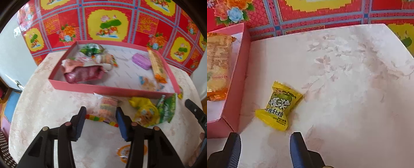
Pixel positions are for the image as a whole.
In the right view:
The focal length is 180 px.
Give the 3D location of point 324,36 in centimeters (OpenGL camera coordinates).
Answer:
(2.1, 6.7, -24.8)

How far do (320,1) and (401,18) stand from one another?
0.158 meters

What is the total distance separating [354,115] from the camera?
6.17 inches

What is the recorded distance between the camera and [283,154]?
13.9 cm

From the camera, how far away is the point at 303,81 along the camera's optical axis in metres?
0.192

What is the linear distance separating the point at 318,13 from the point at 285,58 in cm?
9.3

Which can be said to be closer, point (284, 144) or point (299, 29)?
point (284, 144)

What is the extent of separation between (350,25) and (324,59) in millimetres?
110

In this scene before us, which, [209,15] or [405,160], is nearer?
[405,160]

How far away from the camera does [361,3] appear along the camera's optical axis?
25.0 cm

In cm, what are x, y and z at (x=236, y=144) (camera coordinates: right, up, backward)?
(-4.4, -3.8, -9.8)

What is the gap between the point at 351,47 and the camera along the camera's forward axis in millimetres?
223

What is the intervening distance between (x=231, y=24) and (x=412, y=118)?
0.267 m

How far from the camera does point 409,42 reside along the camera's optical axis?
318mm

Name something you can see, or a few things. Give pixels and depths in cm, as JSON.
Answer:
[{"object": "yellow candy packet", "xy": [278, 105], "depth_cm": 15.5}]

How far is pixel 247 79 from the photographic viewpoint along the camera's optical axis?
205mm

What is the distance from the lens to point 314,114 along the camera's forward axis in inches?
6.42

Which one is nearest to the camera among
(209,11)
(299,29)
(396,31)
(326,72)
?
(326,72)
